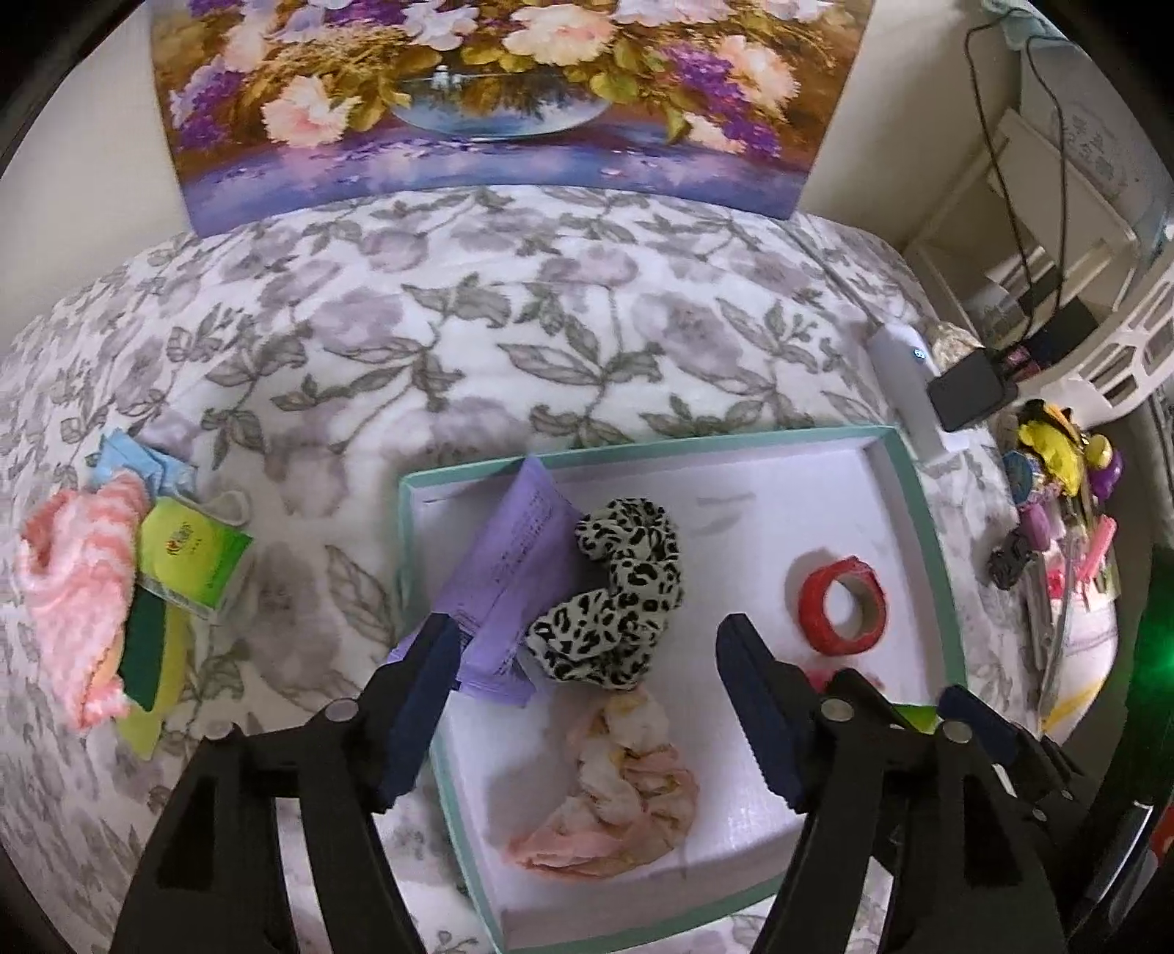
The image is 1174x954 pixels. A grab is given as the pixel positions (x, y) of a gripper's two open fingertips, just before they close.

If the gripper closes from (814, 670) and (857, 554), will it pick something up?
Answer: No

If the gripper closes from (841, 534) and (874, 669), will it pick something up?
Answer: Yes

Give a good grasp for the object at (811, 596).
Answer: [[827, 545], [847, 674]]

